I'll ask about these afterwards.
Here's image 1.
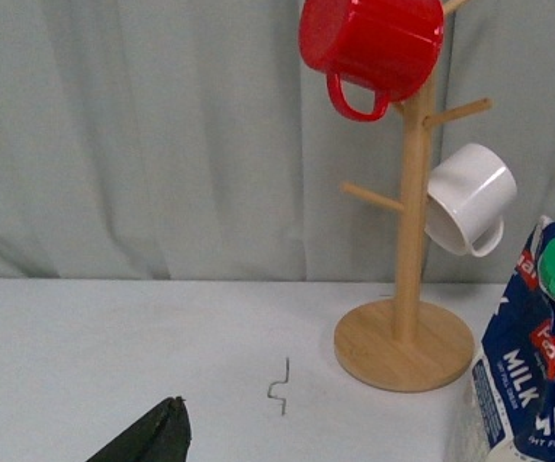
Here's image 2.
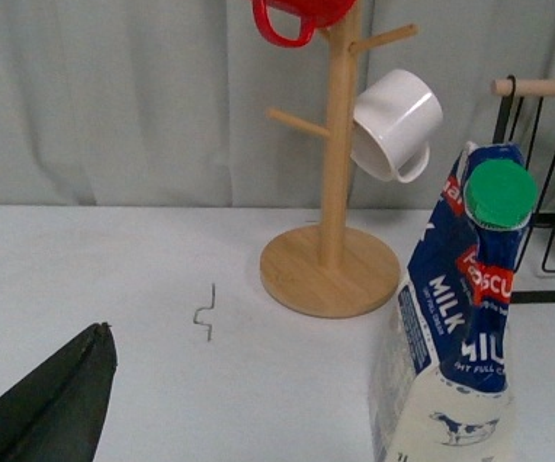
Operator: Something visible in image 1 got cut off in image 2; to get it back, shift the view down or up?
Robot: Up.
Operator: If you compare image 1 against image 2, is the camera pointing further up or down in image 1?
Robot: Up.
